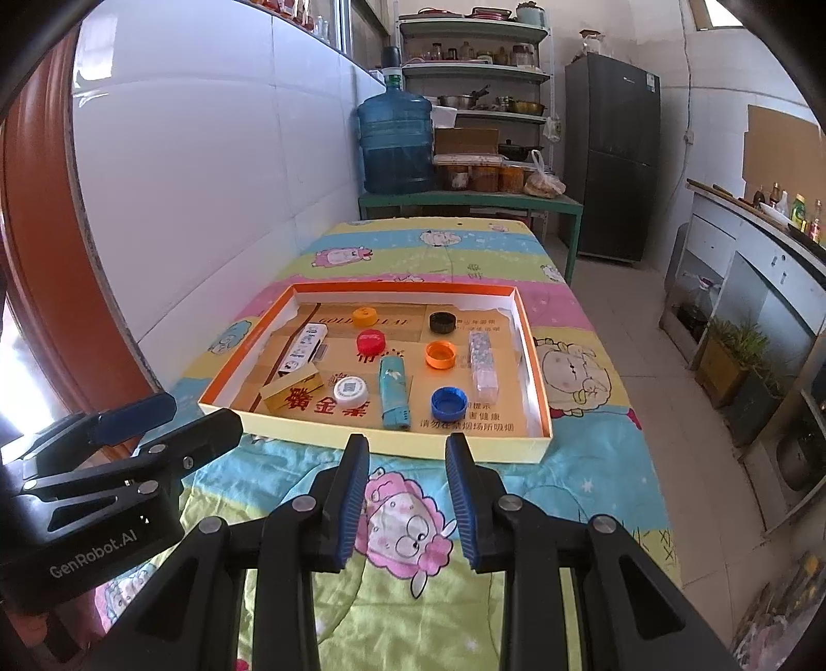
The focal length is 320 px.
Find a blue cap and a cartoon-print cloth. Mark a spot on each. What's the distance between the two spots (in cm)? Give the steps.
Blue cap: at (448, 401), depth ≈ 26.9 cm
Cartoon-print cloth: at (408, 604), depth ≈ 15.0 cm
Difference across the image ≈ 11.7 cm
Depth difference = 26.9 - 15.0 = 11.9 cm
Straight-line distance = √(difference across the image² + depth difference²) = √(11.7² + 11.9²) = 16.7 cm
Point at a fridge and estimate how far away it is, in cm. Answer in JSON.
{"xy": [600, 166], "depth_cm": 143.6}
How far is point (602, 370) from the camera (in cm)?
29.4
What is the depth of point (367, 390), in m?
0.284
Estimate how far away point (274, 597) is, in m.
0.046
